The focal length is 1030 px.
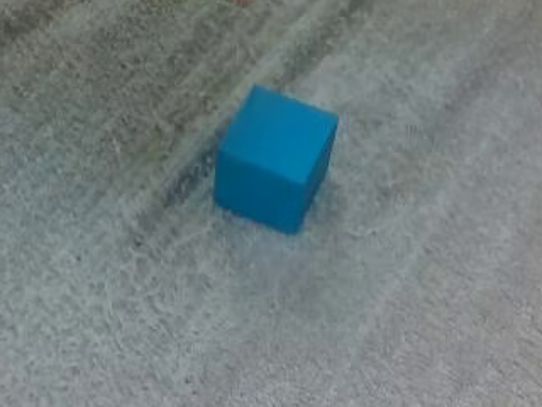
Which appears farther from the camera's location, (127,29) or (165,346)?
(127,29)

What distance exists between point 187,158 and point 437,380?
0.496 ft

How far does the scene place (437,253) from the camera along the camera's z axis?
455 millimetres

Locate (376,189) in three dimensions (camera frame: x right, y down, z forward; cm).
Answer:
(4.8, -0.7, 47.3)

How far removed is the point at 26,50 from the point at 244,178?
5.70 inches

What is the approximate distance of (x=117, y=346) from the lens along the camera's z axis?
0.421 meters

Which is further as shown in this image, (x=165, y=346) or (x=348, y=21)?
(x=348, y=21)

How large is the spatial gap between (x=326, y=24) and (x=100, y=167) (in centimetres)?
14.3

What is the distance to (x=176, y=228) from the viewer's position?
1.494 ft

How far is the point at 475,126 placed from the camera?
49.8 cm

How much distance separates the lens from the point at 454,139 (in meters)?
0.492

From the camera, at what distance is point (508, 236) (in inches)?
18.24

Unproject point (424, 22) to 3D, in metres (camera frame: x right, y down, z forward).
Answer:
(0.080, -0.094, 0.535)

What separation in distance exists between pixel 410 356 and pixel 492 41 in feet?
0.616

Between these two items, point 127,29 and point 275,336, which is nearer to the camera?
point 275,336

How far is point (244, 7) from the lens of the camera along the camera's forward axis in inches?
20.94

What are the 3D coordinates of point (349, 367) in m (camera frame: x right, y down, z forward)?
(0.032, 0.066, 0.423)

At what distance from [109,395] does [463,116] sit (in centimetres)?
21.7

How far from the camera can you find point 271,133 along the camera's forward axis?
17.18 inches

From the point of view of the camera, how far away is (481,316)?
0.439 m

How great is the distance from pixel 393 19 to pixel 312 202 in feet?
0.412
